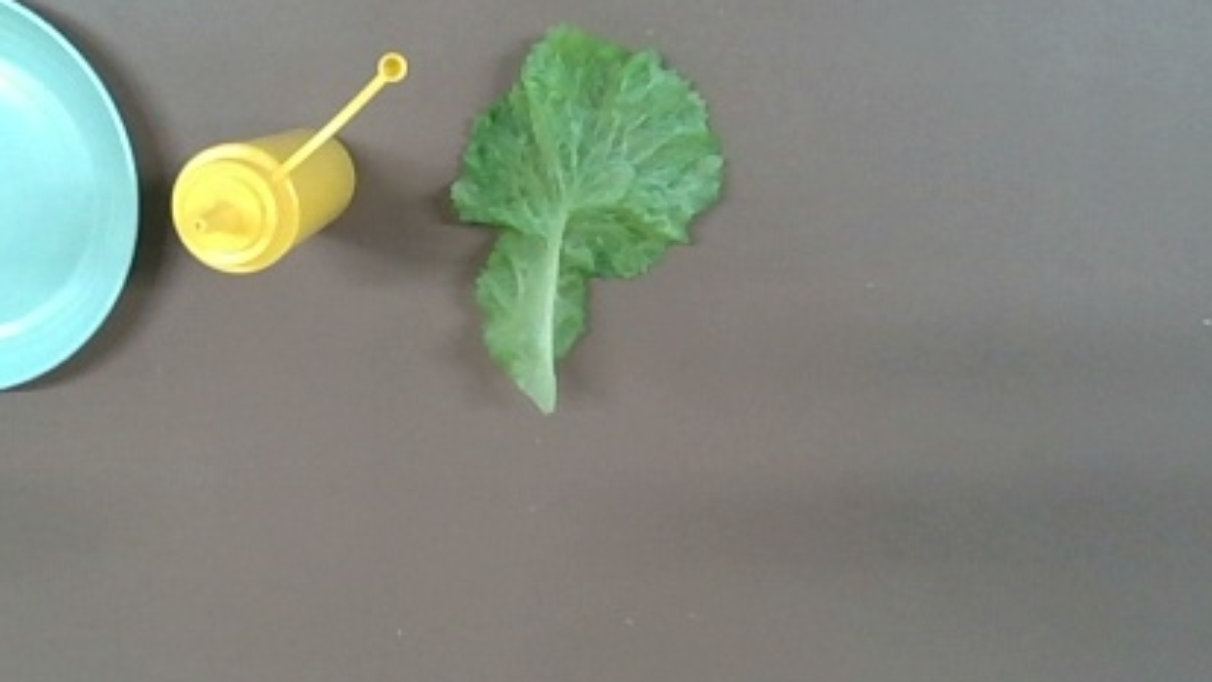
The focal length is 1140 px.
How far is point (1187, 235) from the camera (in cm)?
52.8
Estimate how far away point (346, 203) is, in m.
0.532
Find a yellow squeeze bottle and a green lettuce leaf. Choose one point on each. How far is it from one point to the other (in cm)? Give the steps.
Yellow squeeze bottle: pixel (250, 200), depth ≈ 39.9 cm
Green lettuce leaf: pixel (595, 165), depth ≈ 52.0 cm
Offset across the image ≈ 14.1 cm
Depth offset = 52.0 − 39.9 = 12.1 cm
Straight-line distance = √(offset across the image² + depth offset²) = √(14.1² + 12.1²) = 18.6 cm
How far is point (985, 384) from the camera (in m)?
0.551
